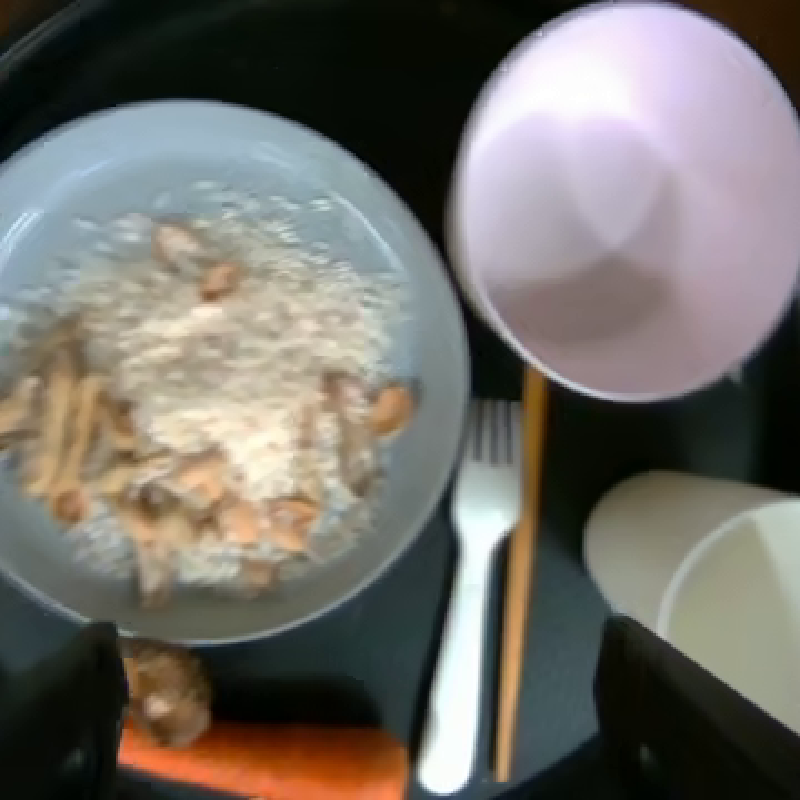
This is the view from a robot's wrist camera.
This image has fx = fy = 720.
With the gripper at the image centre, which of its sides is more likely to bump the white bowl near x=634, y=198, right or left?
Right.
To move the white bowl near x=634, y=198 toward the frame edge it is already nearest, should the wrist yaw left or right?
Left.
